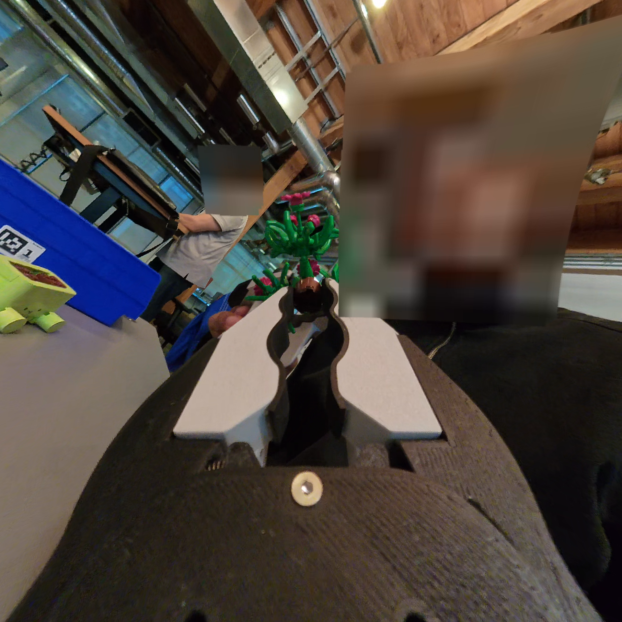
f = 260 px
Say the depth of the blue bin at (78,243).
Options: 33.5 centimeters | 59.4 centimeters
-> 33.5 centimeters
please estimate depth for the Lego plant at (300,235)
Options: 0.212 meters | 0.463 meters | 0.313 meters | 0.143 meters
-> 0.143 meters
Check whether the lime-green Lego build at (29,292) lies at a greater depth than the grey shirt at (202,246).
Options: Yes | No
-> No
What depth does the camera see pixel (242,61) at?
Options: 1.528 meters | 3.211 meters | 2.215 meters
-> 2.215 meters
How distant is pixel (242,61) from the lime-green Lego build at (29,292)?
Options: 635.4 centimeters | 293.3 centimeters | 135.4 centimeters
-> 293.3 centimeters
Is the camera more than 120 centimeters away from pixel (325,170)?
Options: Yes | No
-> Yes
